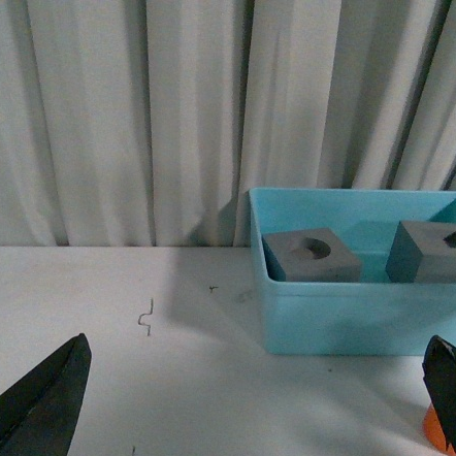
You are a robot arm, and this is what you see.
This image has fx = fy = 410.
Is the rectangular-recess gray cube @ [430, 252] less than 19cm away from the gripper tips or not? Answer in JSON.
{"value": false}

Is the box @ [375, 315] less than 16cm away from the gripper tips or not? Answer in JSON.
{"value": false}

